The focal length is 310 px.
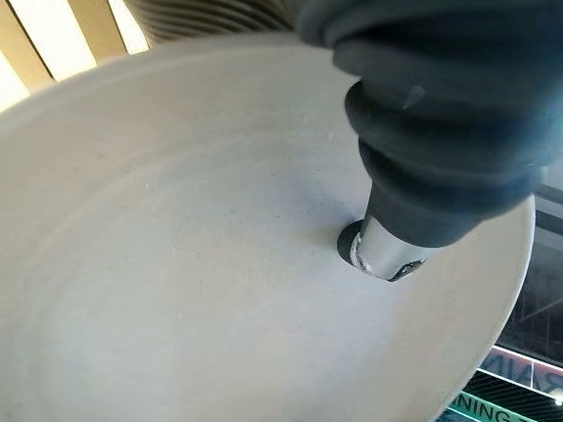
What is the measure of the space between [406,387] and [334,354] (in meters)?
0.05

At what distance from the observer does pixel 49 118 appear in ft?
0.26

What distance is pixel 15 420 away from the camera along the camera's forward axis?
0.12 metres

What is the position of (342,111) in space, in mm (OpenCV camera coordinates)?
(23, -37, 117)

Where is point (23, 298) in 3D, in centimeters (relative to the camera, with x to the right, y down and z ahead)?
(-9.5, 3.2, 11.4)

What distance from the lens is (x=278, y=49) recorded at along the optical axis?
83 mm

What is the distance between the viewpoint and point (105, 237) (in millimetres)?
118

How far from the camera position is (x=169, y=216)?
0.12 m

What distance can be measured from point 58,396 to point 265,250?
109 millimetres

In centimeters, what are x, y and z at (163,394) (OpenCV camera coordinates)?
(-6.1, 9.4, 15.4)

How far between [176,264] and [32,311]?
56 millimetres

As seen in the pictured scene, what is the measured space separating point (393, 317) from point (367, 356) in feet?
0.10

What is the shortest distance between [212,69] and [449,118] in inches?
2.35

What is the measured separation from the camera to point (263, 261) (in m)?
0.13

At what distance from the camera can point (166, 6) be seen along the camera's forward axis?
3.00 inches

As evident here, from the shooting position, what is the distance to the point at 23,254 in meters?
0.11

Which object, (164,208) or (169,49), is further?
(164,208)

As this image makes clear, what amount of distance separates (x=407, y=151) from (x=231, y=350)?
122mm

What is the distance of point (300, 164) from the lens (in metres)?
0.13

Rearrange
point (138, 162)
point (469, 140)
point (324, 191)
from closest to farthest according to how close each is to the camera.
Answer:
1. point (469, 140)
2. point (138, 162)
3. point (324, 191)

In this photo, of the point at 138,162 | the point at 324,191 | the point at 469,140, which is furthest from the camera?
the point at 324,191

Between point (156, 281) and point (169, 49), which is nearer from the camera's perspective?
point (169, 49)
